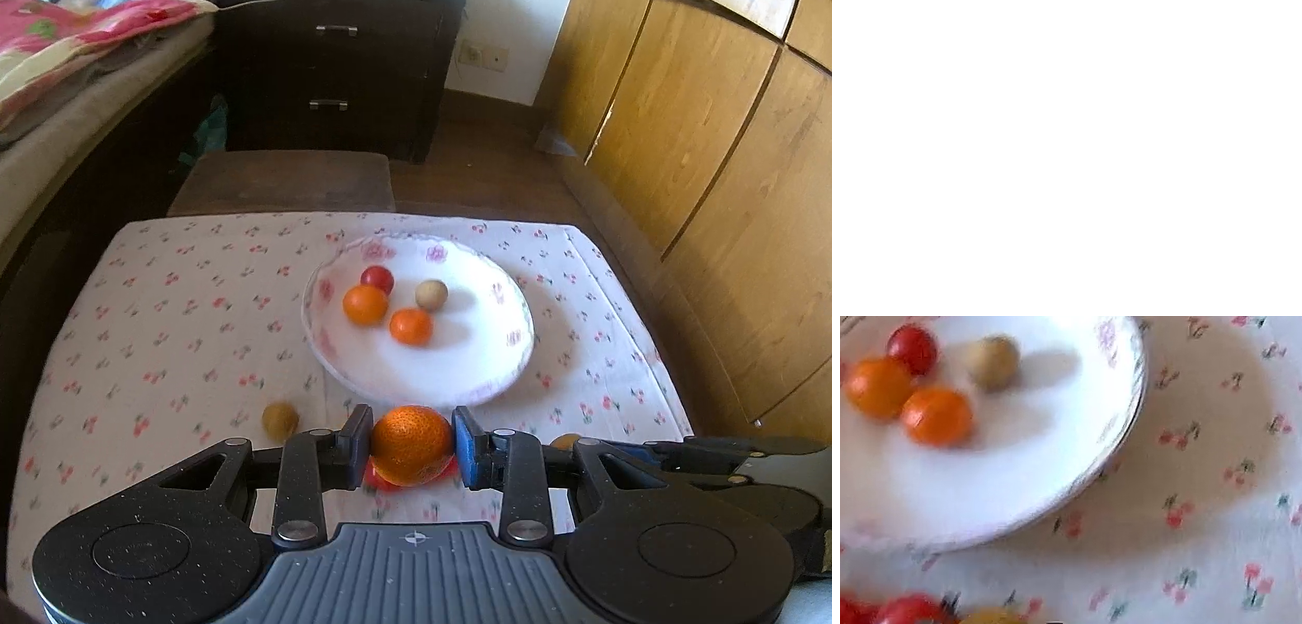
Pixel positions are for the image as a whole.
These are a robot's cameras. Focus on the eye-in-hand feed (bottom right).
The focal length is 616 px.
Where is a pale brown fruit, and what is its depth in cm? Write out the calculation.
Position in the image: (993, 363)
Edges: (991, 335), (996, 391)
Size in pixels = sqrt((996 - 991)^2 + (391 - 335)^2) = 56 px
Real size: about 2.8 cm
Distance from the camera = focal length * real size / size in pixels = 616 * 2.8 / 56 = 30.8 cm
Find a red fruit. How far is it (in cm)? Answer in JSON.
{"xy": [913, 350], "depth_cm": 31.4}
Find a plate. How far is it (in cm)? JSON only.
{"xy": [997, 497], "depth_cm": 27.2}
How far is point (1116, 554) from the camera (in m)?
0.248
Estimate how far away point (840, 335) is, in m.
0.332
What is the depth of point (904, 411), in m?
0.291
